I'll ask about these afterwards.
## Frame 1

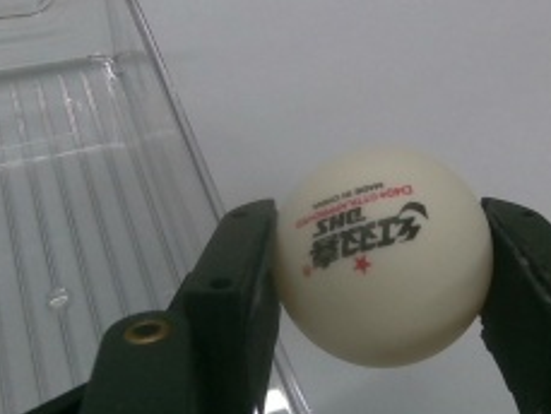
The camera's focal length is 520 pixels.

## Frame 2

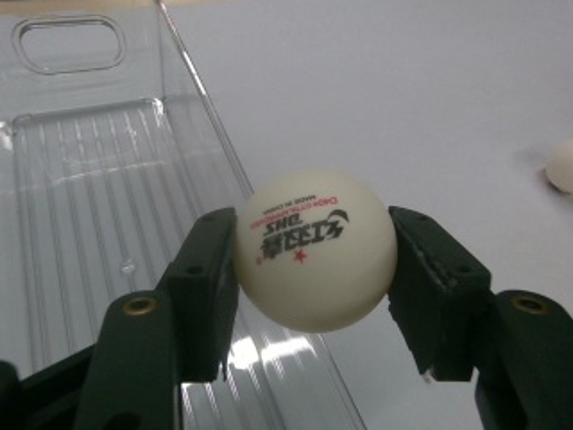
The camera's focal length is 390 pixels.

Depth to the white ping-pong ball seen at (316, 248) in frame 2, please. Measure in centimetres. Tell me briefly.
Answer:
Roughly 7.1 centimeters.
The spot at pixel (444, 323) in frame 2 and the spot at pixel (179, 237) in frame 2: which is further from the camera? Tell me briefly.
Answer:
That would be the spot at pixel (179, 237) in frame 2.
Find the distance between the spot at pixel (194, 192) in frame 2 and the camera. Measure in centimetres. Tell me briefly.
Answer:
Close to 22.7 centimeters.
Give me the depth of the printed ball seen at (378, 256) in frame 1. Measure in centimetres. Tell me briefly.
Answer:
7.0 centimeters, roughly.
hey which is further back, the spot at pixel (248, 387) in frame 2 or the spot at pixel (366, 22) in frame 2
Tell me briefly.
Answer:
Probably the spot at pixel (366, 22) in frame 2.
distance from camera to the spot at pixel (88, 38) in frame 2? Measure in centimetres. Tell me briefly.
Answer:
Somewhere near 28.3 centimeters.
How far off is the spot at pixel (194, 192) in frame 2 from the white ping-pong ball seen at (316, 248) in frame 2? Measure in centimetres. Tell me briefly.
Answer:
They're about 16.8 centimeters apart.
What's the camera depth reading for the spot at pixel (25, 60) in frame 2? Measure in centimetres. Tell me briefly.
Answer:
About 21.1 centimeters from the camera.
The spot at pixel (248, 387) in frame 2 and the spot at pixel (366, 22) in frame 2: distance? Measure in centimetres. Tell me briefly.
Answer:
approx 34.3 centimeters
